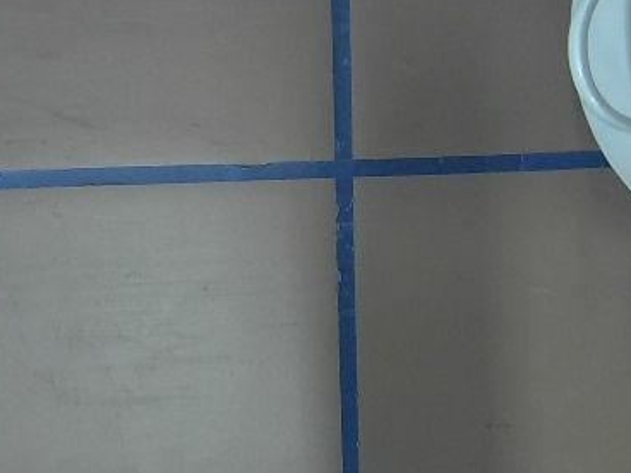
- What's the camera depth reading for pixel (150, 359)?
Options: 44.8 centimeters | 92.2 centimeters
- 44.8 centimeters
- Estimate how far from the lens pixel (4, 101) is.
Options: 11.3 centimeters | 5.8 centimeters | 42.3 centimeters | 21.8 centimeters
- 42.3 centimeters
- Quick one: pixel (616, 0) nearer the lens than pixel (139, 266)?
Options: No | Yes
- Yes
